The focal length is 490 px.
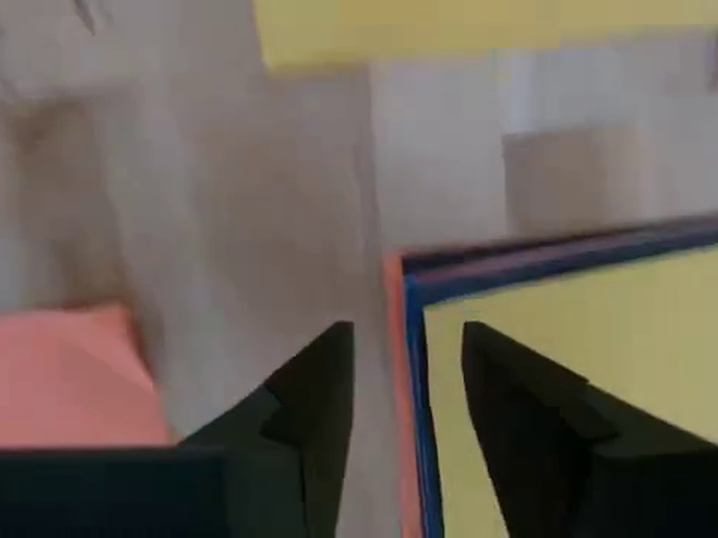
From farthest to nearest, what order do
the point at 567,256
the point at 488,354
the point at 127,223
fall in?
the point at 567,256 → the point at 127,223 → the point at 488,354

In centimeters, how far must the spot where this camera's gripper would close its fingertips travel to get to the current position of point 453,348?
4.1

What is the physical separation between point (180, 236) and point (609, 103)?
130 mm

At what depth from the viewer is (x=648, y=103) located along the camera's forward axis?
146 millimetres

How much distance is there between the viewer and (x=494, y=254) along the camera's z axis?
14.6cm

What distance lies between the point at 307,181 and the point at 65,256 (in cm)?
6.5

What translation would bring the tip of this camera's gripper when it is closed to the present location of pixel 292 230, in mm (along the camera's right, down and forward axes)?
(-31, -29, 25)

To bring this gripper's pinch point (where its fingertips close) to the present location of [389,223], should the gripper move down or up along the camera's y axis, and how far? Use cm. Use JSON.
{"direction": "up", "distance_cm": 3.2}

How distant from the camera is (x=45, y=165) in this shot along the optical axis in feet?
0.397

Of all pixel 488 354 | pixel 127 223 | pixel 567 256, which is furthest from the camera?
pixel 567 256

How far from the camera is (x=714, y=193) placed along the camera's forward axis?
15.5 centimetres

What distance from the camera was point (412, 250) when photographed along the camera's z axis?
0.463ft

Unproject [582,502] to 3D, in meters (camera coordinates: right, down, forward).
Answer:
(0.028, 0.029, 0.060)

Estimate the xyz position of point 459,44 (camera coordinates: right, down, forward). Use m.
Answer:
(0.028, -0.062, 0.133)

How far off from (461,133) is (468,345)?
0.067m

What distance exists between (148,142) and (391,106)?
2.52 inches

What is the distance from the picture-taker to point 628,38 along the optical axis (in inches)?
5.54

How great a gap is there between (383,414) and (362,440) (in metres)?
0.010

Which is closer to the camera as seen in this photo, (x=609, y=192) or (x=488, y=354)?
(x=488, y=354)

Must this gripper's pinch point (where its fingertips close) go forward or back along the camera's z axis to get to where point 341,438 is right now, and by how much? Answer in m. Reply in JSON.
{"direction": "back", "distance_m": 0.023}

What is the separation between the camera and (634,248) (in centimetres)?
15.1

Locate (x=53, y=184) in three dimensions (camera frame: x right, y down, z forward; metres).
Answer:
(-0.077, -0.021, 0.122)

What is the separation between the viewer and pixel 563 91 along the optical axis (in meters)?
0.140

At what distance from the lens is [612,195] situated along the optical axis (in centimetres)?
14.9

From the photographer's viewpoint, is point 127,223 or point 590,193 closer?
point 127,223

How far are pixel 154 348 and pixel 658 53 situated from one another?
0.558 ft

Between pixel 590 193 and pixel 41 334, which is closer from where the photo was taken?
pixel 41 334
